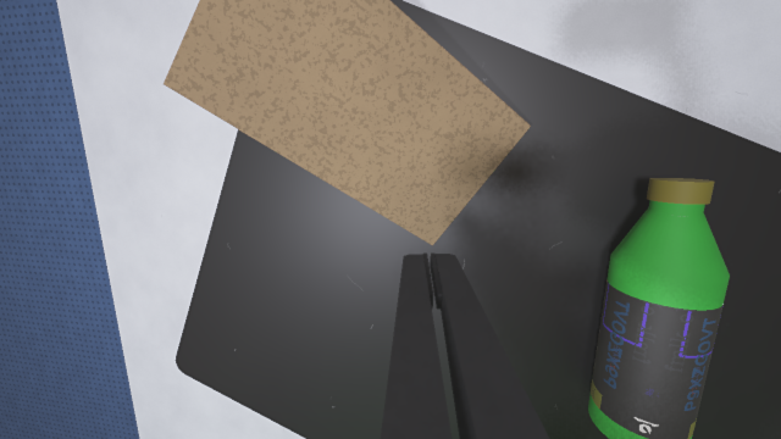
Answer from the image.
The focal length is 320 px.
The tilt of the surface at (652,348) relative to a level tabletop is 29°.
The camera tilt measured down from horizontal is 74°.
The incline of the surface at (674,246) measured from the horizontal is 35°.
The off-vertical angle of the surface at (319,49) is 68°.
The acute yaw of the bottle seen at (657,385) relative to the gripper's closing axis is 89°.
